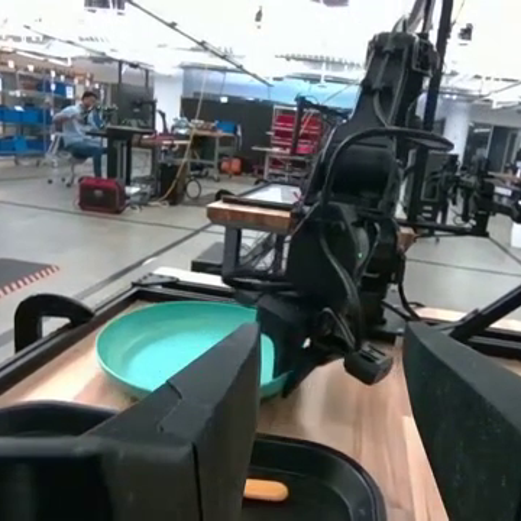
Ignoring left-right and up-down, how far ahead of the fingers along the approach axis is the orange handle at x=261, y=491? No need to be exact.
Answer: 19 cm.
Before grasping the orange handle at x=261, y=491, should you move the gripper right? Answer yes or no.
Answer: No.
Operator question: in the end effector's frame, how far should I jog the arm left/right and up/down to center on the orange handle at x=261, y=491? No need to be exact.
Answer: 4 cm to the left, 24 cm down.
